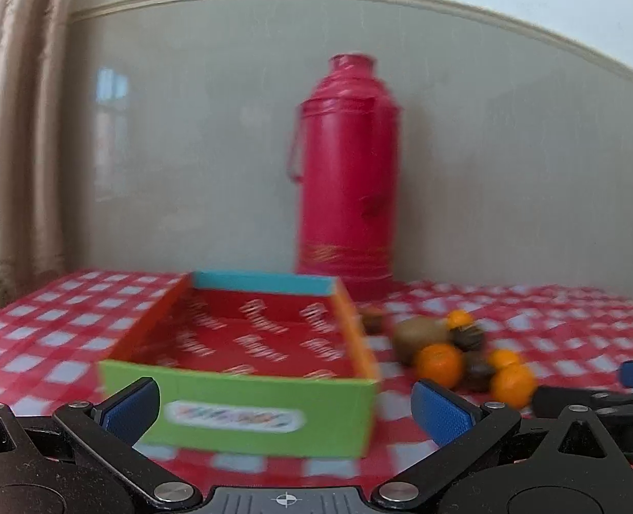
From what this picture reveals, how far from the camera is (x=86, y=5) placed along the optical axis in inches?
22.78

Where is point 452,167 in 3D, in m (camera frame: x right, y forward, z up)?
(0.250, 0.664, 0.166)

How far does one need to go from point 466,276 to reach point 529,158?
275 mm

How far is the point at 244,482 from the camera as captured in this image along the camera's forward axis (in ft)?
0.614

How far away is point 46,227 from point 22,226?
0.170 ft

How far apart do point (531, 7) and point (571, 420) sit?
2.961 feet

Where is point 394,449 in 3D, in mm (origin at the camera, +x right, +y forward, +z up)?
(53, 227, -125)

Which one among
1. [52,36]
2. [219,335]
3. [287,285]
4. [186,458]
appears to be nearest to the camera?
[186,458]

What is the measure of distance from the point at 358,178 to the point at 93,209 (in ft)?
1.666

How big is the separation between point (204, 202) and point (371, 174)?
31.5 cm

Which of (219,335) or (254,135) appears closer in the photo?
(219,335)

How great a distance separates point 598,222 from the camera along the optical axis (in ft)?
2.260

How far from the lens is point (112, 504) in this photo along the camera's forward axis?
4.8 cm

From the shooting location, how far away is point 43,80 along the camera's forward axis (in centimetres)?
51.9

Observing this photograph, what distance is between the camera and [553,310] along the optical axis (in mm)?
548

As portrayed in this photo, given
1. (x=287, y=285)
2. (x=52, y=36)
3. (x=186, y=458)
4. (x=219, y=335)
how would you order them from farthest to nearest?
(x=52, y=36), (x=287, y=285), (x=219, y=335), (x=186, y=458)

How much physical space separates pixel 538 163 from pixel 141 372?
76.8 centimetres

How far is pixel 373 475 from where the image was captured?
7.86 inches

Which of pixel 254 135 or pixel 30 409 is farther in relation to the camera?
pixel 254 135

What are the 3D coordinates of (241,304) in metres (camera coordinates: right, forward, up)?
(-0.086, 0.433, -0.054)

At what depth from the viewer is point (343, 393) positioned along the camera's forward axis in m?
0.203

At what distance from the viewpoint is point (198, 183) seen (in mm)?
653

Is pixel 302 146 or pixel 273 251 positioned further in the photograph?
pixel 273 251
